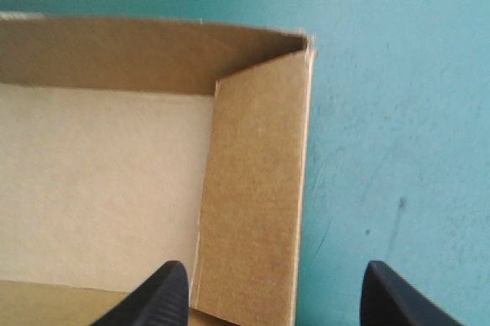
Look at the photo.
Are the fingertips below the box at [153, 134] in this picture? yes
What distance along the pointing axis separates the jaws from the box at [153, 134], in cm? ~24.2 centimeters
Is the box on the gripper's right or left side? left
